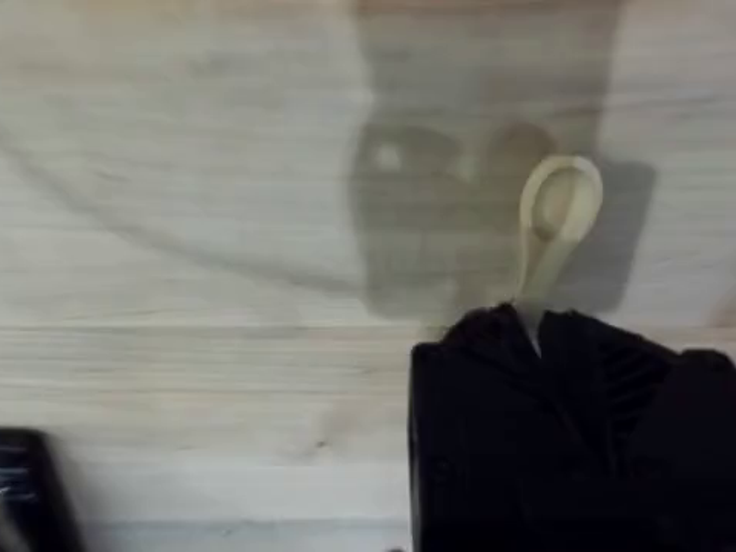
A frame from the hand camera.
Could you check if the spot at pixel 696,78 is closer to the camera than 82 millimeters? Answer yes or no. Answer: no
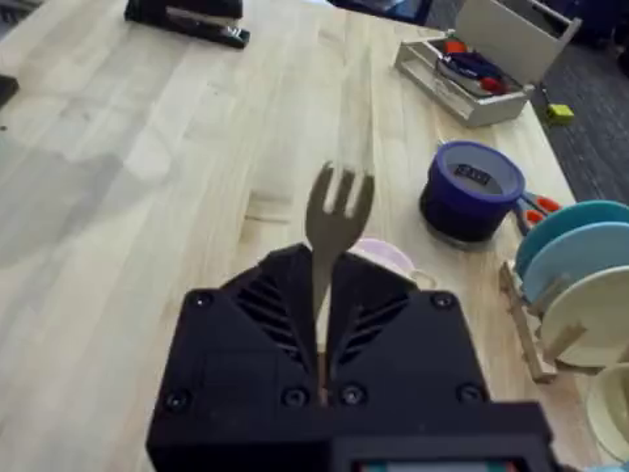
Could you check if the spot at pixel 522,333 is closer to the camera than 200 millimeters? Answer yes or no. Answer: no
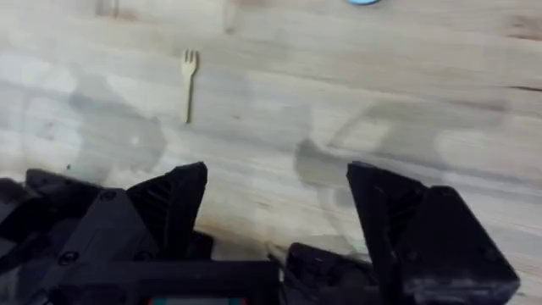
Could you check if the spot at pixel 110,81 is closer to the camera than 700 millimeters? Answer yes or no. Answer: yes
